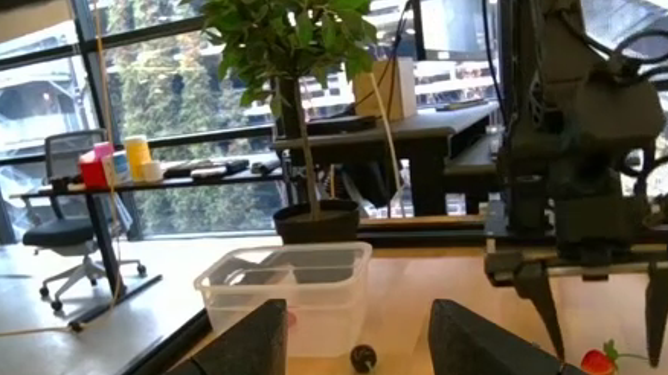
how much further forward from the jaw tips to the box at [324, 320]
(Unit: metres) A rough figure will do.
Roughly 0.32 m
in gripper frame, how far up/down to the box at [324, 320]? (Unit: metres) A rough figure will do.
0.18 m down
